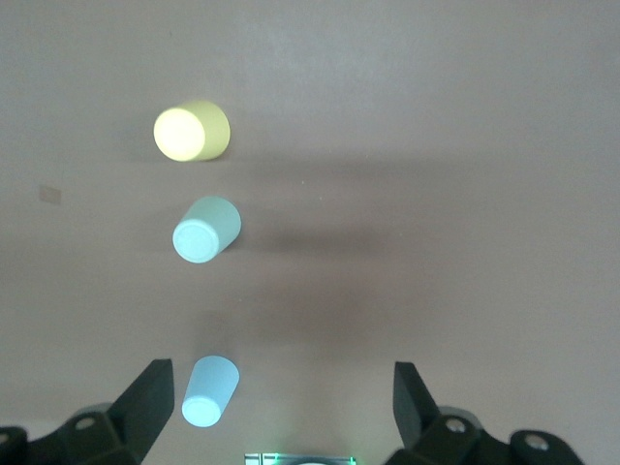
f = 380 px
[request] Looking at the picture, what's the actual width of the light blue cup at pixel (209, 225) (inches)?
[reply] 2.5
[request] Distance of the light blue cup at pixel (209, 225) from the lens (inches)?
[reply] 17.5
